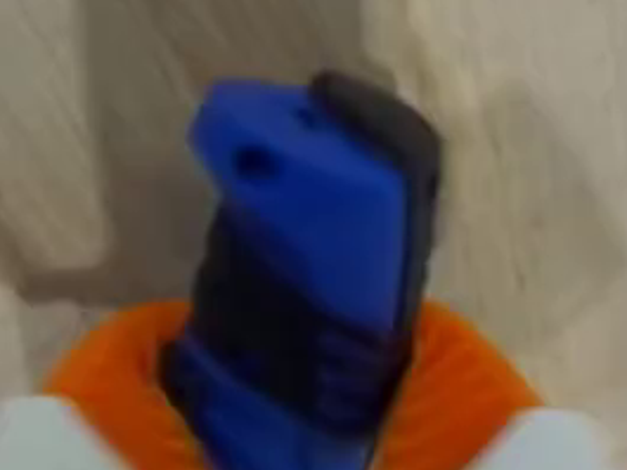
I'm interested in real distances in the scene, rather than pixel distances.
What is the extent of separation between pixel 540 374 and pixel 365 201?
120 mm

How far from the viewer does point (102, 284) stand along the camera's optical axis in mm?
197

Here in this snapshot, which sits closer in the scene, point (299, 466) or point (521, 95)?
point (299, 466)

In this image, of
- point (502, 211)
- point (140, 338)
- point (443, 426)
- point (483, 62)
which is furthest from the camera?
point (502, 211)

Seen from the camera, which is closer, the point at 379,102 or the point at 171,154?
the point at 379,102

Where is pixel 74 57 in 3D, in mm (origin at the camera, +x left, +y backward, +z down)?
(48, -171, -35)

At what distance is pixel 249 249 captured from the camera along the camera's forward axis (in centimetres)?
15.5

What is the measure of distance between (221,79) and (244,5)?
16 mm

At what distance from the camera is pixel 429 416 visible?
0.15 metres

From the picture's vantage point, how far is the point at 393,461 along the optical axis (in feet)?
0.46

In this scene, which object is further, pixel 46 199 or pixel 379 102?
pixel 46 199

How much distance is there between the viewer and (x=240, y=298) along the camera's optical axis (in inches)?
6.34

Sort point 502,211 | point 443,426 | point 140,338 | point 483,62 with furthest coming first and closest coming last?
1. point 502,211
2. point 483,62
3. point 140,338
4. point 443,426

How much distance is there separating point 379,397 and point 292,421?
1.8 centimetres

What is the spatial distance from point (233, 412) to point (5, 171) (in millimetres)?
69

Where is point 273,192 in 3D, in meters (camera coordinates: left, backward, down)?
(0.007, -0.147, -0.007)

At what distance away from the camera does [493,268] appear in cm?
22.2

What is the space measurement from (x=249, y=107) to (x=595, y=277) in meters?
0.12

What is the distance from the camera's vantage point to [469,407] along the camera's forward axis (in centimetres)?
14.6

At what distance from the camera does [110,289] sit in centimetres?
19.8

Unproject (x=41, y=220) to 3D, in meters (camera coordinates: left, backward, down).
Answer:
(0.059, -0.186, -0.003)

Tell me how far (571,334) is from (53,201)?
14.2 centimetres

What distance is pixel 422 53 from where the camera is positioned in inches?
7.44
